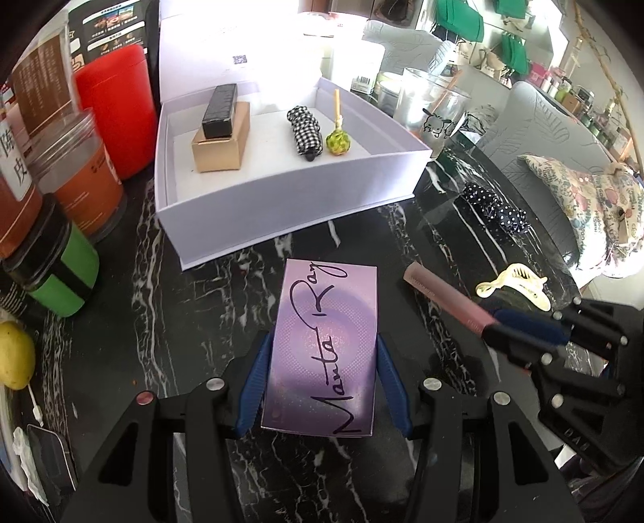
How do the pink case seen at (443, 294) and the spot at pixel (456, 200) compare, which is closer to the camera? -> The pink case seen at (443, 294)
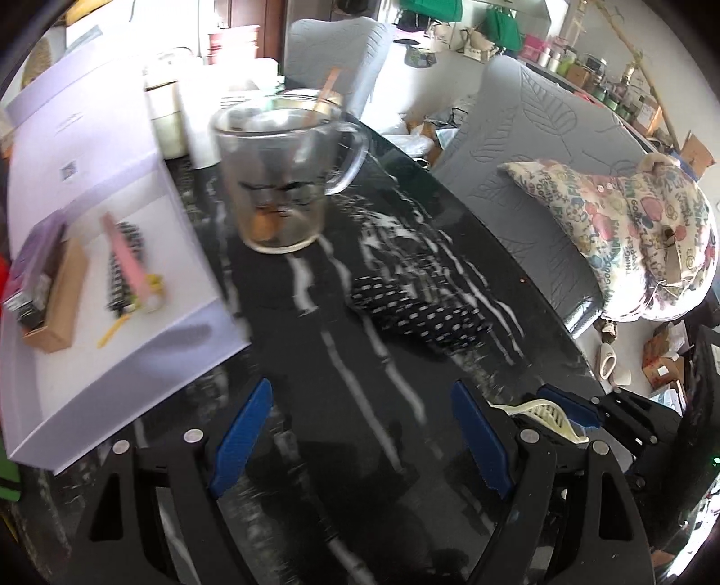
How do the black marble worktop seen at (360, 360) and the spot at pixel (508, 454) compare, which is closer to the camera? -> The spot at pixel (508, 454)
